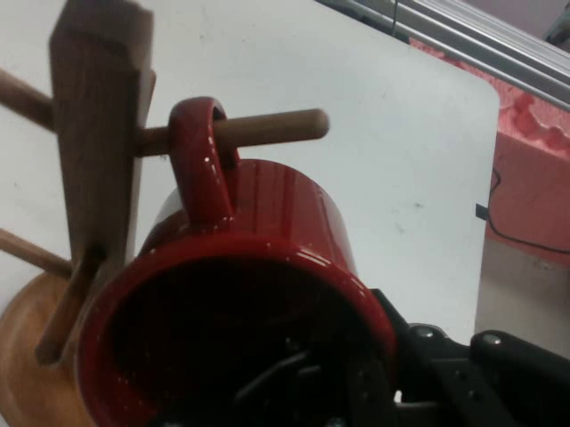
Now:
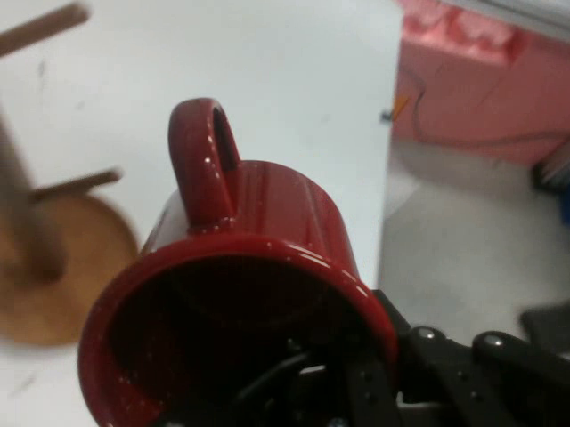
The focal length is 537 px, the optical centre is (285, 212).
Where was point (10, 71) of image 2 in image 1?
hidden
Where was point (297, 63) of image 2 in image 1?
[392, 139]
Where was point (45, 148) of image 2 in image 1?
hidden
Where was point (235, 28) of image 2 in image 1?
[331, 94]
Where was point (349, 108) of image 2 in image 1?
[444, 195]
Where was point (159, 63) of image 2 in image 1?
hidden
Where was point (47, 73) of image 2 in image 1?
hidden
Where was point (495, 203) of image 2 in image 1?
[537, 300]
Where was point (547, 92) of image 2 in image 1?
out of view
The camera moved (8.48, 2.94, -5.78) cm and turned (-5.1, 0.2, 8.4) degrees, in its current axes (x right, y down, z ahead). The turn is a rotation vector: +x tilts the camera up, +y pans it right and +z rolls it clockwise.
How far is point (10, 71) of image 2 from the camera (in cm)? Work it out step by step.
Match in image 1: hidden, so can't triangulate
Depth ~ 55.1 cm
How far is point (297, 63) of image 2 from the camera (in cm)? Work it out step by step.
Match in image 1: (392, 139)
Lens distortion: small
Corrected for the turn = (392, 139) rotated by (5.1, -0.2, -8.4) degrees = (376, 75)
Parallax in x = 376 - 297 = 79 px
Pixels from centre = 376 - 285 = 91 px
Depth = (focal length * move right - pixels from centre * move ahead) / parallax = (537 * 8.48 - 91 * (-5.78)) / 79 = (4553.76 - (-525.98)) / 79 = 5079.74 / 79 = 64.3 cm
